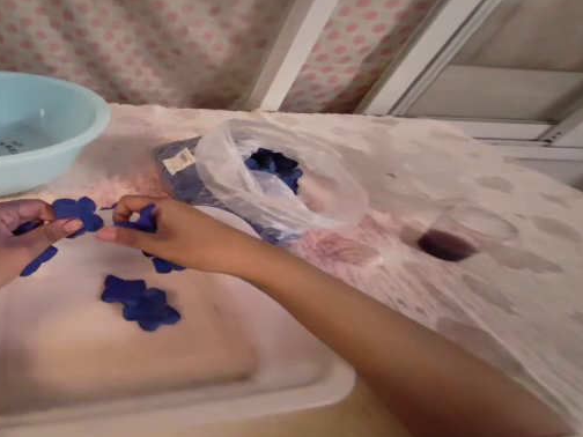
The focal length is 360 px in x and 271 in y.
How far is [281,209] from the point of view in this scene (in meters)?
0.441

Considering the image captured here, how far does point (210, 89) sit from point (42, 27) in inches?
17.41

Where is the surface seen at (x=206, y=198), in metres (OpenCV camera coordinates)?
(-0.085, -0.026, 0.426)

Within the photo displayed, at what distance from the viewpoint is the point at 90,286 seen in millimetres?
324

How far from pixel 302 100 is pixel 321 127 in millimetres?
266

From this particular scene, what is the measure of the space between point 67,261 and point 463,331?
0.381m

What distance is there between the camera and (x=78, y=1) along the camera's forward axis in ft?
1.778

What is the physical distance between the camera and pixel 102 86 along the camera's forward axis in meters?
0.716

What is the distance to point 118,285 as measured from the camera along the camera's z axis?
0.338 metres

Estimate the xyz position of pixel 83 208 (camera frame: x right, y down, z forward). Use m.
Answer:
(-0.142, -0.004, 0.247)

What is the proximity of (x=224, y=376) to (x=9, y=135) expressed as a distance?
49.9 centimetres

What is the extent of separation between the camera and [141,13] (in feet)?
2.067

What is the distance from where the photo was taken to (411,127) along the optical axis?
0.950 m

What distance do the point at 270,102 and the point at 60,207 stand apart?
27.49 inches

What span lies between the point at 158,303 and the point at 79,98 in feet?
1.229

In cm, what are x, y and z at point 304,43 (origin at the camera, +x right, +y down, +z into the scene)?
(4.0, -44.3, 73.9)

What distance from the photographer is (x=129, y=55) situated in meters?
0.703

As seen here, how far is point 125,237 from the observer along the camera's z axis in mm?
259
